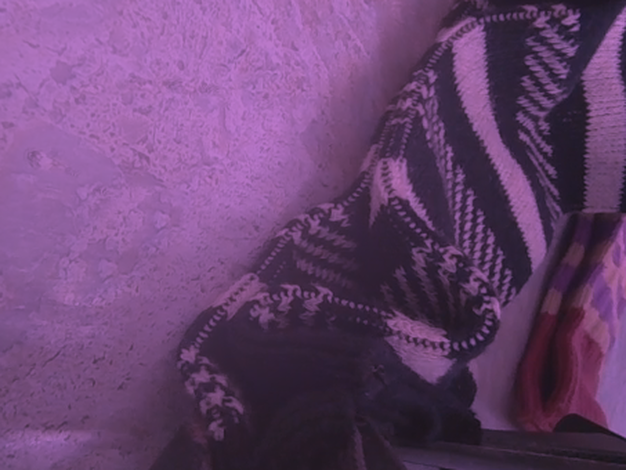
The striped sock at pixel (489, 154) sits 12.6 cm from the camera.
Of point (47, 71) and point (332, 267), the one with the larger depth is point (332, 267).
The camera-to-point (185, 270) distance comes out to 8.7 cm.
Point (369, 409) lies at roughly 8.6 cm from the camera.
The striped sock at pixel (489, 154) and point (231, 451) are 8.6 cm apart.
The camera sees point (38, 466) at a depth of 7.3 cm.
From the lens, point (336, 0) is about 10.4 cm away.
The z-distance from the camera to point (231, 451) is 7.9 cm.
